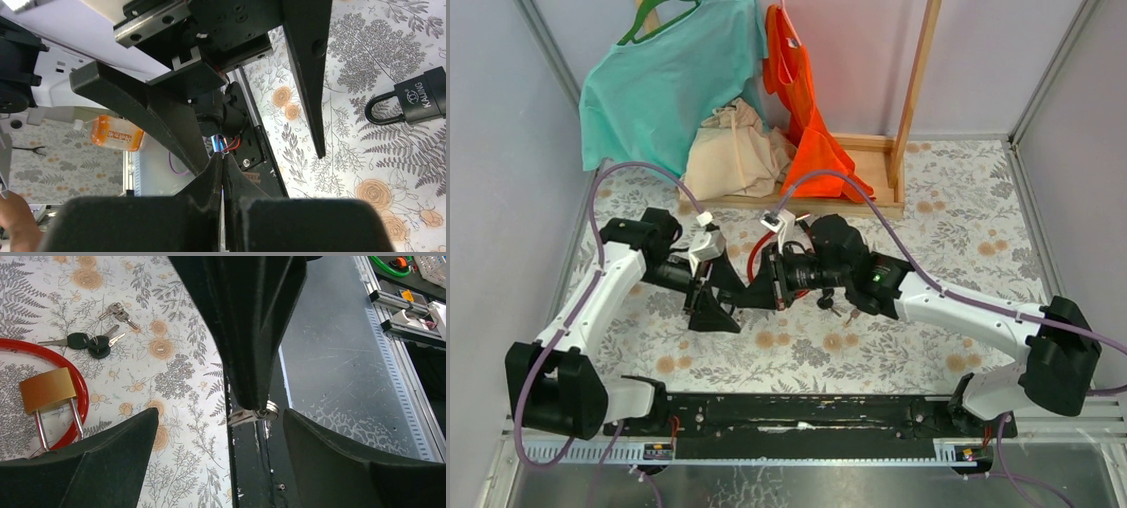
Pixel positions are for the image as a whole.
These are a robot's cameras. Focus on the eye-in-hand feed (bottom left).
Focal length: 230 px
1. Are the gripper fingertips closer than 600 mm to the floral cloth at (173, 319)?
yes
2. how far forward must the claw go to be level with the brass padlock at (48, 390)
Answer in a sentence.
The along-axis distance from the fingertips to the brass padlock at (48, 390) works out to 9.1 cm.
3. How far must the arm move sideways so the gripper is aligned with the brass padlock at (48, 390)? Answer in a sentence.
The lateral shift required before the jaws line up with the brass padlock at (48, 390) is 21.6 cm to the left.
